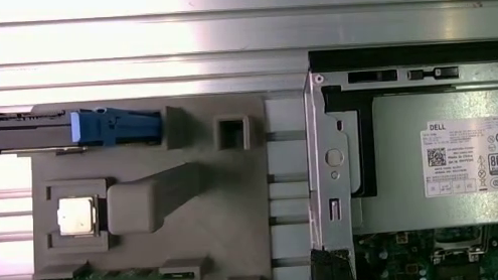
### A crop window starts centred on the image; to bring it closer to the disk located at (x=106, y=128), should it slide left or right? Format: JSON
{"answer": "left"}

### Would a left-to-right scan of this photo reach the grey power supply located at (x=479, y=155) before the small silver processor chip located at (x=76, y=217)? Format: JSON
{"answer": "no"}

### Facing the camera, which way do I nudge the disk located at (x=106, y=128) so it gets nearer the grey power supply located at (x=479, y=155), my right or left? Format: JSON
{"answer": "left"}

### To bring the camera into contact with one of the disk located at (x=106, y=128) or the small silver processor chip located at (x=76, y=217), which needs less travel? Format: JSON
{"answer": "the disk"}

### Someone says the small silver processor chip located at (x=76, y=217) is nearer to the camera than the disk located at (x=106, y=128). Are they right? Format: JSON
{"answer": "no"}

